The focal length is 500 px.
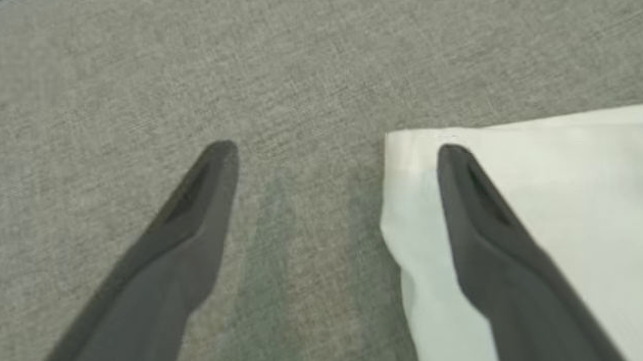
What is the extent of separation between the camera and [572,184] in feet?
0.469

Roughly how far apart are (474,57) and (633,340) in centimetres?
9.0

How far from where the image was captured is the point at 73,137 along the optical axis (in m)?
0.160

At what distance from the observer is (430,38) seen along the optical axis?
157 mm

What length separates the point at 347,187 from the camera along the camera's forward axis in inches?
5.87

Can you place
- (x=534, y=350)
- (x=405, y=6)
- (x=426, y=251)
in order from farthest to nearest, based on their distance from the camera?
(x=405, y=6), (x=426, y=251), (x=534, y=350)

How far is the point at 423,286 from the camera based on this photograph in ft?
0.448

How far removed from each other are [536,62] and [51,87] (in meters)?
0.161

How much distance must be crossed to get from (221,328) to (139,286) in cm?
7.7

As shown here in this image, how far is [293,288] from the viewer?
0.144m

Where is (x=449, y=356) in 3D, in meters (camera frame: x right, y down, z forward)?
(0.034, 0.045, 0.134)

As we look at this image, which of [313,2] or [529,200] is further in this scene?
[313,2]

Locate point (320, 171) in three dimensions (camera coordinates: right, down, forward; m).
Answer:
(0.000, -0.003, 0.151)

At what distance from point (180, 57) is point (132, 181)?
0.044 meters

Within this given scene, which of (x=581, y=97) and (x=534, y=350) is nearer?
(x=534, y=350)

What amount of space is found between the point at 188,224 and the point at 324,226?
0.230 feet

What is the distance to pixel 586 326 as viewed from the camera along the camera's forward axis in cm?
6.6

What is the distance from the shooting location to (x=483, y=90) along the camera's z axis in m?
0.152

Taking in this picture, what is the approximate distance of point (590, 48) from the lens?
152mm

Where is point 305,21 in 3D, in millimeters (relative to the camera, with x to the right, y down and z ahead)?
(-5, -54, 163)

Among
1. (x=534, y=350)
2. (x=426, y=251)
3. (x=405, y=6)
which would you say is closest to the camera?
(x=534, y=350)

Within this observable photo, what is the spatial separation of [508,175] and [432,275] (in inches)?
1.47
